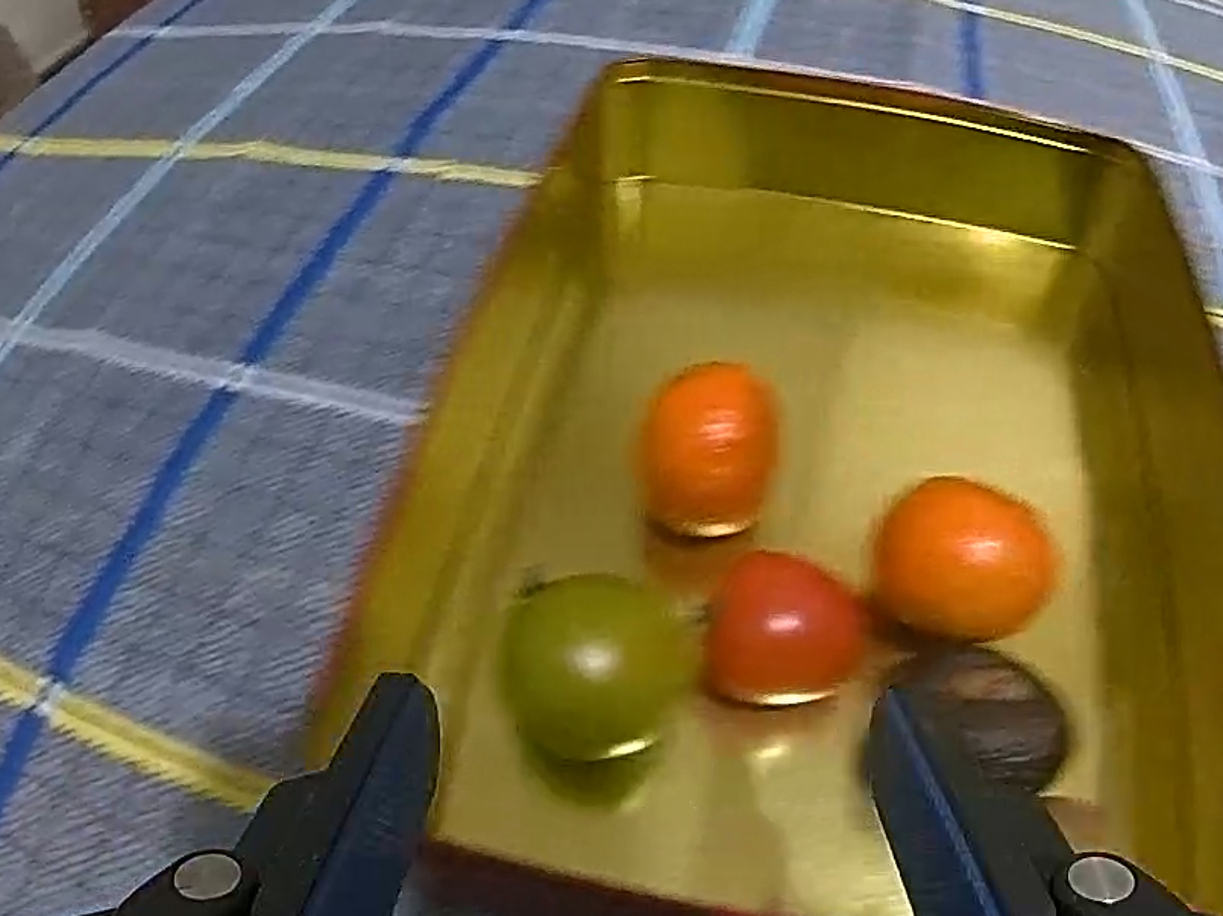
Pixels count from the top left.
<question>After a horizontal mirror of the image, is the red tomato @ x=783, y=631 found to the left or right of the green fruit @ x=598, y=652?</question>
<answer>left</answer>
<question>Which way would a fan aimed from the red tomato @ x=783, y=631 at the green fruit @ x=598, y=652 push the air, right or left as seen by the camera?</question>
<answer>left</answer>
